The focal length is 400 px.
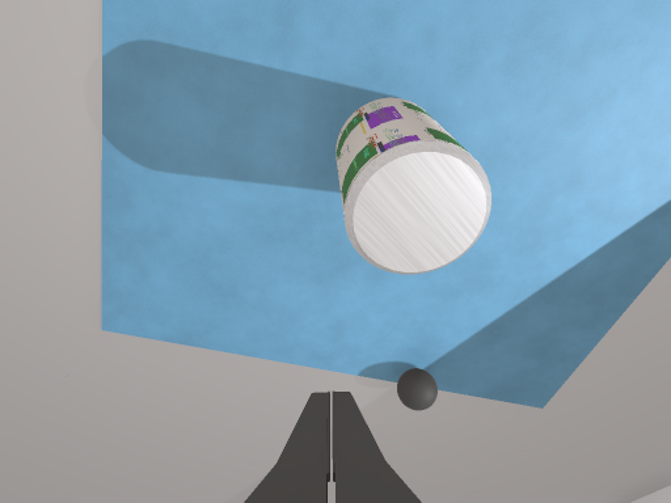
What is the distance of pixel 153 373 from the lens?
1.326 ft

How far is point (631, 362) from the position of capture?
424 millimetres

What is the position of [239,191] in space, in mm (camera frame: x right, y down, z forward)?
(-73, -45, 305)

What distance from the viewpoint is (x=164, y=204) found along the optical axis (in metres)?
0.308

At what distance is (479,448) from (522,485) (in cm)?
11.5

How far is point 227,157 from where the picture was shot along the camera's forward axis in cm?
29.1

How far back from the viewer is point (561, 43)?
0.261 m

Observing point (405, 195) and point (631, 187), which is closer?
point (405, 195)

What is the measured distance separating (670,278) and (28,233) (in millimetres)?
553

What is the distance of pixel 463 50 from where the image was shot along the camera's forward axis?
0.261 metres

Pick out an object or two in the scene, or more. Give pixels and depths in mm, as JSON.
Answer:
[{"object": "ball", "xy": [417, 389], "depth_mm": 381}, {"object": "can", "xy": [408, 189], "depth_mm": 191}]

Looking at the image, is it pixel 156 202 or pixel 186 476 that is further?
pixel 186 476

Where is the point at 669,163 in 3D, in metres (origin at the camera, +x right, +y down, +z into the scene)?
(0.255, -0.068, 0.307)

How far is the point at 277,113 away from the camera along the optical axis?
27.6 centimetres

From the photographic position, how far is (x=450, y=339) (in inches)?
15.50

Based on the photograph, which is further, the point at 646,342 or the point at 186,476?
the point at 186,476

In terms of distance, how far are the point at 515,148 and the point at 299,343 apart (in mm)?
253

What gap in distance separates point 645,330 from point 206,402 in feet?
1.495
